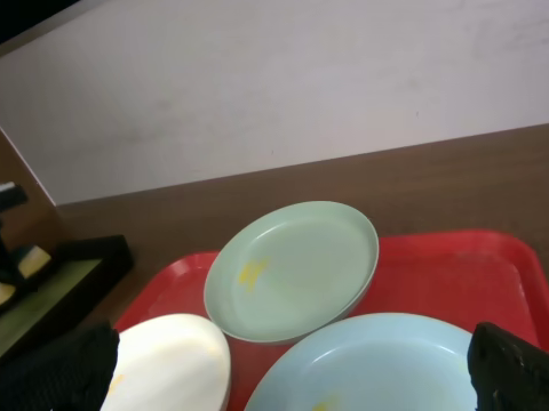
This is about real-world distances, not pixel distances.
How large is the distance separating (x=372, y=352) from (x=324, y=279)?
103mm

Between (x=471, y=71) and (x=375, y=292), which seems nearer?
(x=375, y=292)

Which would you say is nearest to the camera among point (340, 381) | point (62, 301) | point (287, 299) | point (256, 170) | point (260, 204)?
point (340, 381)

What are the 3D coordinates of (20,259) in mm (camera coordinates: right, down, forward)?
(-331, 71, 495)

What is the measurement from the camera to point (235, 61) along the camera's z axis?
63.2cm

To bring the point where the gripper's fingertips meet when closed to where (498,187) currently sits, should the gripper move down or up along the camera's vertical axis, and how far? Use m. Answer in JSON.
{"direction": "up", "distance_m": 0.055}

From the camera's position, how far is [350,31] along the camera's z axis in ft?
1.780

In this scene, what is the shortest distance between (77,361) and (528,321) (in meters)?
0.287

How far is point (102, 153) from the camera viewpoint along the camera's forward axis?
2.861ft

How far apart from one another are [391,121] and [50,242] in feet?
2.356

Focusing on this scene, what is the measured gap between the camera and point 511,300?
275mm

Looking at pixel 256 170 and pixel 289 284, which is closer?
pixel 289 284

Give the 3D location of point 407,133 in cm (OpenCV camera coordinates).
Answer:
(21.6, -11.8, 59.0)

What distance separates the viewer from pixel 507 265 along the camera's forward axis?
0.305 metres

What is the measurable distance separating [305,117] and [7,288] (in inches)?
19.33

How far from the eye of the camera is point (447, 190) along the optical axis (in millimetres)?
442

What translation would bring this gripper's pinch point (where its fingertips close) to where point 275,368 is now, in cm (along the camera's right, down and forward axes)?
(-0.3, 8.7, 18.1)

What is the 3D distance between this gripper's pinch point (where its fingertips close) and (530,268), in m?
0.266

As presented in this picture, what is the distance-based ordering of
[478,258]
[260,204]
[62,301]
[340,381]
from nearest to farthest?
[340,381] → [478,258] → [62,301] → [260,204]

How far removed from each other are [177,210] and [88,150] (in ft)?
1.142

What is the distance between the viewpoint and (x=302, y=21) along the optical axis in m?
0.560

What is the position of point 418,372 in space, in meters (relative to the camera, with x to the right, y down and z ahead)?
(0.099, 0.115, 0.250)

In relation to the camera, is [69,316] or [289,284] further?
[69,316]

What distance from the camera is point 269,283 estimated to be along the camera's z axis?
0.394 meters

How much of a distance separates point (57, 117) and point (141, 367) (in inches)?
28.20

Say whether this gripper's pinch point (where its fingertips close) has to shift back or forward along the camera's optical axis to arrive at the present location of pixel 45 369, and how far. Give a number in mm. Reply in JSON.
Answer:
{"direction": "back", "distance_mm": 23}

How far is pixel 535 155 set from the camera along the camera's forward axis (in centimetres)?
43.8
